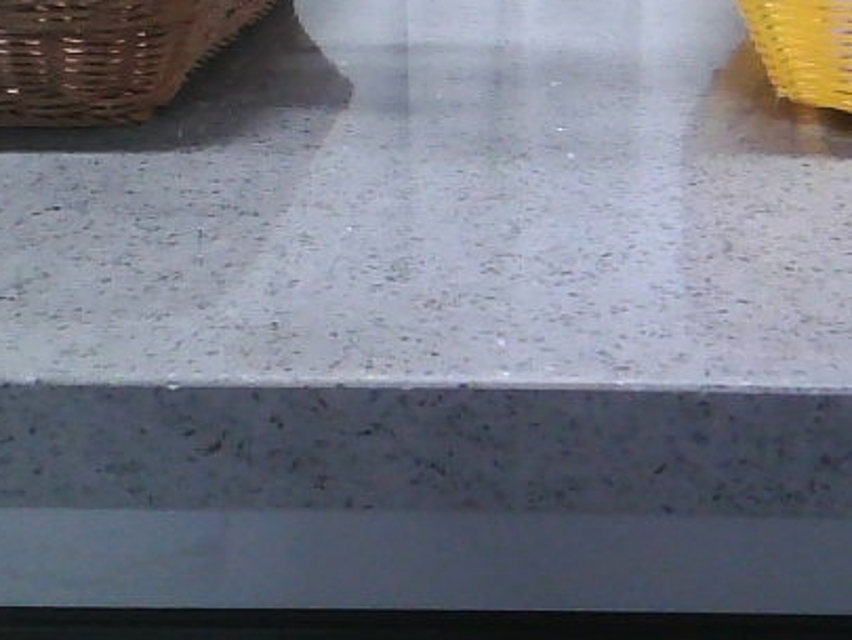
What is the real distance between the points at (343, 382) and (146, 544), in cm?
9.4
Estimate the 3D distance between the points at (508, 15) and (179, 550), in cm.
66.3
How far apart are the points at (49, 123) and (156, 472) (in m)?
0.204
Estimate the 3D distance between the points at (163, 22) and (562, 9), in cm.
51.4
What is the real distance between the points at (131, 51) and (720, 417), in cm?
26.5
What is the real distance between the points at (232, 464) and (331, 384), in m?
0.035
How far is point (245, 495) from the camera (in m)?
0.264
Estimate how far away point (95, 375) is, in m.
0.254
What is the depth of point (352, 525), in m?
0.291
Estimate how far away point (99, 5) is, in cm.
36.0
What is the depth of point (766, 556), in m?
0.294
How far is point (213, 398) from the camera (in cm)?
25.2
